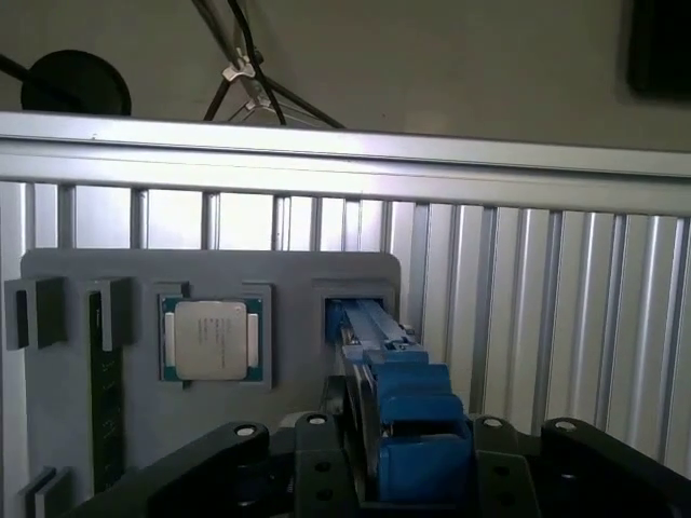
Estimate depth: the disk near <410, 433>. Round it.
0.10 m
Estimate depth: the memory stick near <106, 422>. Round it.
0.23 m
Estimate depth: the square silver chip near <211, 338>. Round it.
0.23 m
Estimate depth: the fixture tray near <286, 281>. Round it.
0.24 m
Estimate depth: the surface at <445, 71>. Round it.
1.06 m
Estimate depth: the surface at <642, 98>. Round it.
1.09 m
